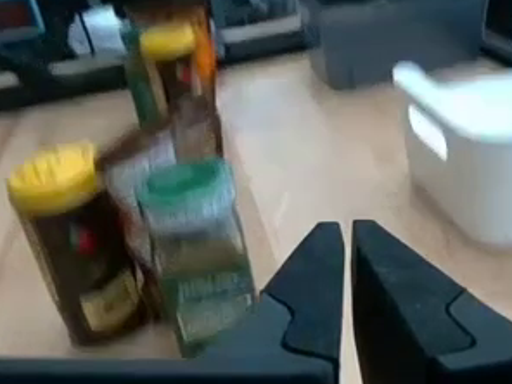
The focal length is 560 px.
Query: What's the yellow-lidded jar at (70, 215)'s width? Reply in plain English.
Result: 1.8 inches or so.
Query: Depth of the yellow-lidded jar at (70, 215) from the viewer? Reply in plain English.
Result: Somewhere near 10.7 inches.
Query: How long is the yellow-lidded jar at (70, 215) please? Reply in plain English.
Result: It comes to about 4.2 inches.
Query: Tell me which of the green-lidded jar at (185, 196) and the brown packet at (177, 140) sits nearer to the lens. Reply in plain English.
Result: The green-lidded jar is the nearer one.
